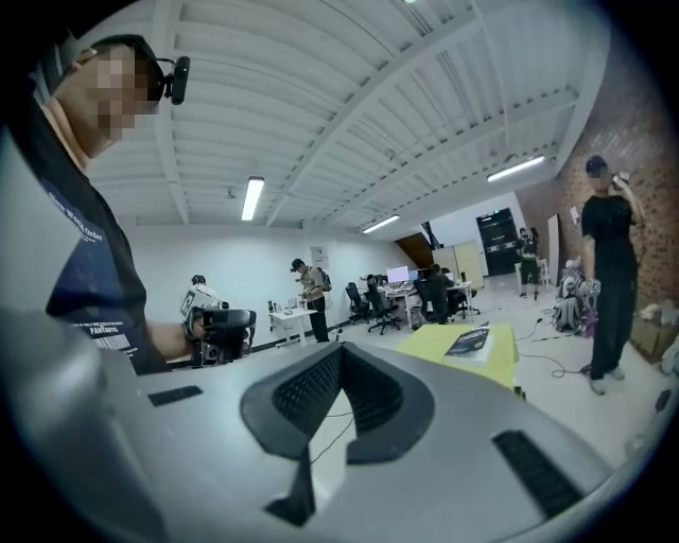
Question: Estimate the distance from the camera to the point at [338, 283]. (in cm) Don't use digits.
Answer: four hundred forty-two centimetres

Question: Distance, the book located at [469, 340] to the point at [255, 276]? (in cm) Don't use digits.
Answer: three hundred sixty-three centimetres

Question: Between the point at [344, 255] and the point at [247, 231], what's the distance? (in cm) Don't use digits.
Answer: two hundred sixty-eight centimetres

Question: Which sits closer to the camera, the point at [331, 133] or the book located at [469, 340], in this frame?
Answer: the book located at [469, 340]

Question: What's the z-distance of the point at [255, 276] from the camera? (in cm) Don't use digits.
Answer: three hundred twenty-four centimetres

